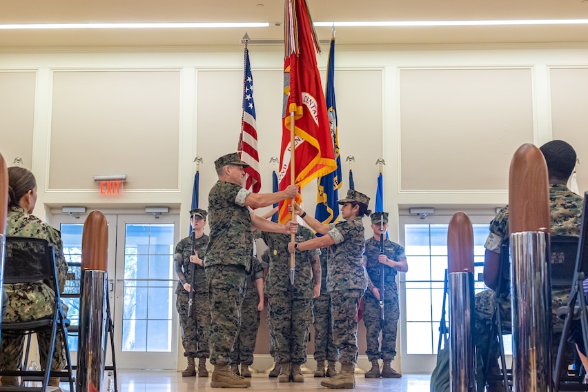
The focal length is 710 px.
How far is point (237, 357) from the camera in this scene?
6686 millimetres

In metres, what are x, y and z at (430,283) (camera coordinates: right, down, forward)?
(1.66, 1.06, 8.72)

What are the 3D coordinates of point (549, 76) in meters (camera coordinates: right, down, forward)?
(3.19, -1.49, 8.93)

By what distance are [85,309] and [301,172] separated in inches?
96.7

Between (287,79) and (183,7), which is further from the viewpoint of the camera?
(183,7)

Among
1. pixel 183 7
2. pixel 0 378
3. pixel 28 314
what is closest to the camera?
pixel 28 314

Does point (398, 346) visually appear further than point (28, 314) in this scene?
Yes

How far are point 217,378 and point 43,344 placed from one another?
4.69ft

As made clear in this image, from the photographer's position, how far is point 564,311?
2.12 m

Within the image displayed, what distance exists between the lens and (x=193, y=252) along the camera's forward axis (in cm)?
753

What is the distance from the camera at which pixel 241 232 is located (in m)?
5.36

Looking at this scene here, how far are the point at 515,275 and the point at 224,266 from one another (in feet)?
11.3

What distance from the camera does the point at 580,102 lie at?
29.2 ft

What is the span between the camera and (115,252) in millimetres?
8844

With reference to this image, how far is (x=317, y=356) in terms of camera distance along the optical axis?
23.2 feet

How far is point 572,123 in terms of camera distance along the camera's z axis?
8824mm

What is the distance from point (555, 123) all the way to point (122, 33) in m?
5.42

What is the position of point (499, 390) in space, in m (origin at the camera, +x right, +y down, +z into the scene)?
(1.09, 1.03, 3.83)

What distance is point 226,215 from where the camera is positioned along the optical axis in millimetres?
5397

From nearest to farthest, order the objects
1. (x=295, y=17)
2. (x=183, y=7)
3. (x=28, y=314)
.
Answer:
(x=28, y=314), (x=295, y=17), (x=183, y=7)

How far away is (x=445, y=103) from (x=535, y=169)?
704 cm

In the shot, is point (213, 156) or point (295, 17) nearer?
point (295, 17)

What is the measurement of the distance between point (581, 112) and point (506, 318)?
6.19 metres
